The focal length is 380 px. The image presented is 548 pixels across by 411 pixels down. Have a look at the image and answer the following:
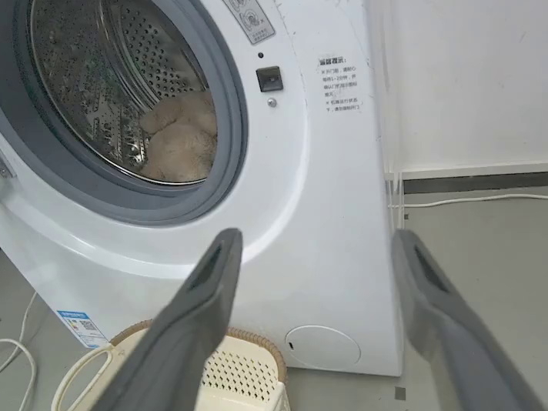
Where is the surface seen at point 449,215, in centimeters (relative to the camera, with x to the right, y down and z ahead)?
(41.0, 2.4, 85.8)

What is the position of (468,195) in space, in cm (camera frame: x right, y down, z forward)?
(47.6, -2.5, 89.4)

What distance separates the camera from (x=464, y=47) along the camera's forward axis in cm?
73.2

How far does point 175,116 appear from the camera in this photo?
72.4cm

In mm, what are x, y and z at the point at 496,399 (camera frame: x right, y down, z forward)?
(37, 33, 59)

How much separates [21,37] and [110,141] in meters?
0.185

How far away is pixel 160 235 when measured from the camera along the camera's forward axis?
52.6 cm

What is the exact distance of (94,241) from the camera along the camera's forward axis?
0.573 meters

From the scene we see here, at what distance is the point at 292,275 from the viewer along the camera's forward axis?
470 millimetres

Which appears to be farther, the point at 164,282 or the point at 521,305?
the point at 521,305

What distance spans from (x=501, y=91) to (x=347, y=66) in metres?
0.621

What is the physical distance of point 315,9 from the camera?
294 millimetres

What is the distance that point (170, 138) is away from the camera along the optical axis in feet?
2.289

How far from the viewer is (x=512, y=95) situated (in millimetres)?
752

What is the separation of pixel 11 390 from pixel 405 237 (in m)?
0.929

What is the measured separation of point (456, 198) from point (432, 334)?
920 mm

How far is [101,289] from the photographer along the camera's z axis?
614 millimetres

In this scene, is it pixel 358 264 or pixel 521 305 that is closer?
pixel 358 264

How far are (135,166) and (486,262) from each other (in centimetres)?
68.5

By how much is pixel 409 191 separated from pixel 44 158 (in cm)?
78.3

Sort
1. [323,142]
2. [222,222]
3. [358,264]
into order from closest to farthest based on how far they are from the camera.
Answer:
[323,142] < [358,264] < [222,222]

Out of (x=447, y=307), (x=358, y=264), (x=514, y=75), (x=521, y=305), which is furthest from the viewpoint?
(x=514, y=75)

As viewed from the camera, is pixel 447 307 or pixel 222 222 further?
pixel 222 222
